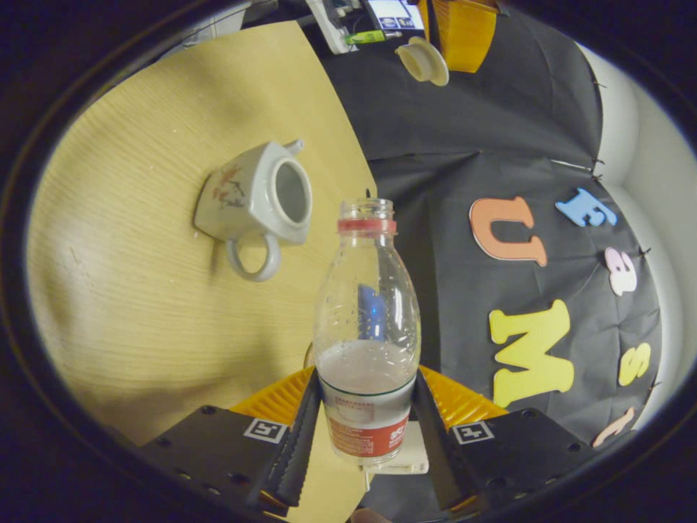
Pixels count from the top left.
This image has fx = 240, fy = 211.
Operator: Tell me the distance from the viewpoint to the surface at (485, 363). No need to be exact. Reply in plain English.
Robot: 0.52 m, roughly.
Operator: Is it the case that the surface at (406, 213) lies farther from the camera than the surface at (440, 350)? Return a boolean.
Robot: true
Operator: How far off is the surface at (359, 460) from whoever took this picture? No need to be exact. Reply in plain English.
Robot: About 0.11 m.
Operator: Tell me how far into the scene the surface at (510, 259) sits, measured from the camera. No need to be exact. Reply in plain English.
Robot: The surface at (510, 259) sits about 0.62 m away.
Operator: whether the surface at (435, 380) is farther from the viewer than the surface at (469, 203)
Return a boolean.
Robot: false
